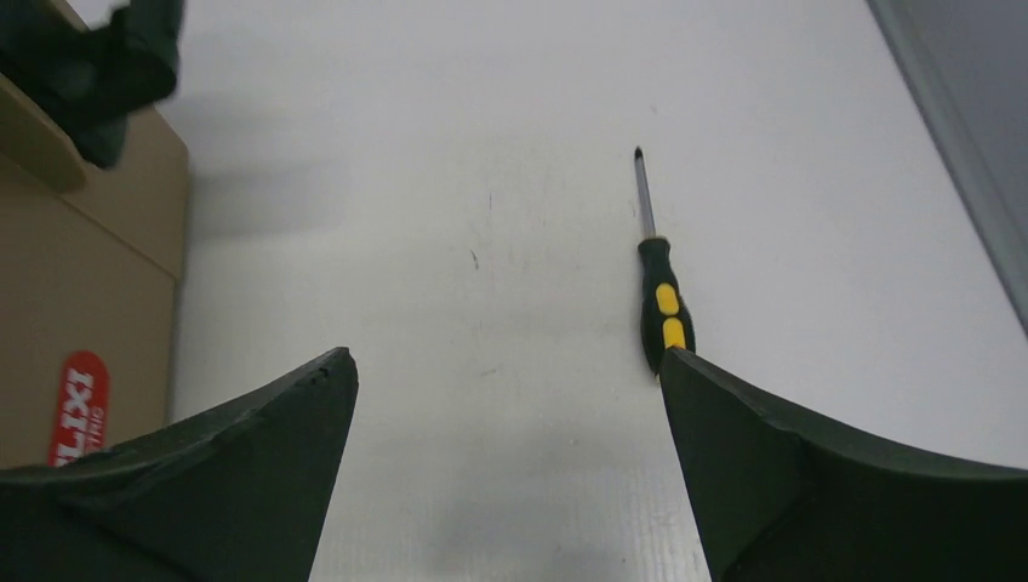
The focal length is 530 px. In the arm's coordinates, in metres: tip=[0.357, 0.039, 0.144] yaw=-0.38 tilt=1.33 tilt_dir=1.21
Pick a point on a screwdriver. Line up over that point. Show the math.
Screwdriver: at (669, 332)
Spot straight below the gripper: (528, 441)
Offset right in the image ≈ 0.071 m
Offset up in the image ≈ 0.048 m
Image right, in the arm's axes = (cos(yaw), sin(yaw)) = (cos(-0.38), sin(-0.38)) = (0.929, -0.371)
Image up, in the arm's axes = (-sin(yaw), cos(yaw)) = (0.371, 0.929)
Move = offset right · image right + offset up · image up = 0.071 · (0.929, -0.371) + 0.048 · (0.371, 0.929) = (0.084, 0.018) m
Goal = tip + move = (0.357, 0.039) + (0.084, 0.018) = (0.441, 0.057) m
Length of the move = √(0.084² + 0.018²) = 0.086 m
Lined up to begin with (within 0.02 m)? 0.086 ≥ 0.02, so no
